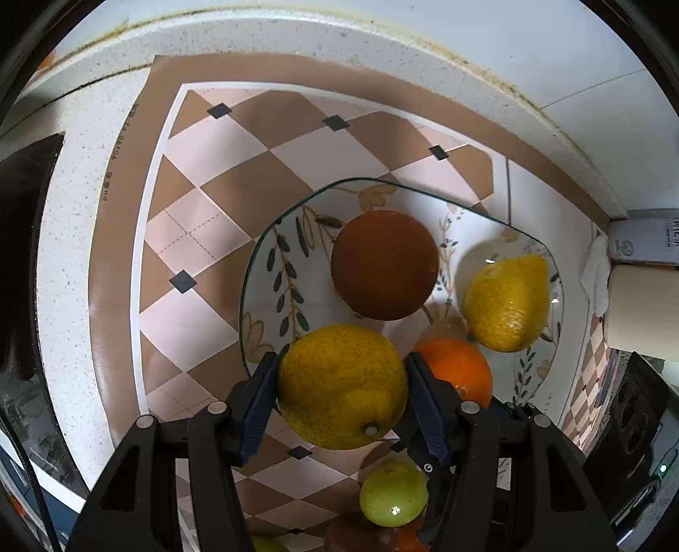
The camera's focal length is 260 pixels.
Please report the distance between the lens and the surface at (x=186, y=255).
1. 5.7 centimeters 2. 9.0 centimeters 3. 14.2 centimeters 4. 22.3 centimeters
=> 3
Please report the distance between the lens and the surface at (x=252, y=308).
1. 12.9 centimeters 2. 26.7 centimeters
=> 1
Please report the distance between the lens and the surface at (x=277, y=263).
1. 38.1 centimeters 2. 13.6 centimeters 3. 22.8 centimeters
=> 2
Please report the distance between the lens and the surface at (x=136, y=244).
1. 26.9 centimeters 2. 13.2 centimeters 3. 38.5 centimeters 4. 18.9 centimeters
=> 2
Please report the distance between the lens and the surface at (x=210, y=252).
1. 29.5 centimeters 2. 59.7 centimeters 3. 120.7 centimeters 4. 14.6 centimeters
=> 4
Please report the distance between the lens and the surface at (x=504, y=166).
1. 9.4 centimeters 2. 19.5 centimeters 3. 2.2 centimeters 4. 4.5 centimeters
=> 2
